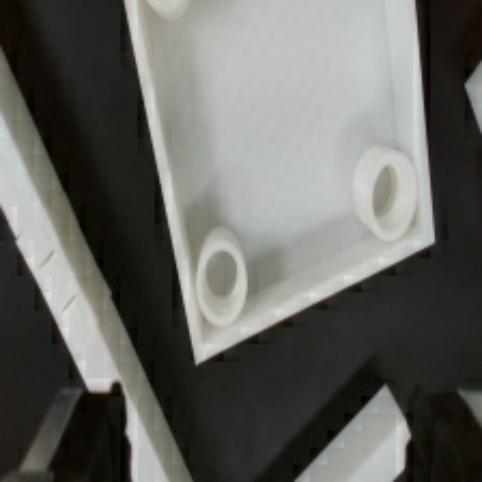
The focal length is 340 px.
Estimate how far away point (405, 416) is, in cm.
27.1
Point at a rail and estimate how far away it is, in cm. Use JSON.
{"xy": [65, 280], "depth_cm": 20.8}
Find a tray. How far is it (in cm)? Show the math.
Location: (280, 130)
Edge pixels: (159, 182), (425, 129)
Apparent size = √((425 - 159)² + (182 - 129)²) = 271 px
Actual size ≈ 16.7 cm
Distance = focal length · actual size / apparent size = 340 · 16.7 / 271 = 21.0 cm
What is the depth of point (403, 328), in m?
0.260
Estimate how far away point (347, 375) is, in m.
0.262
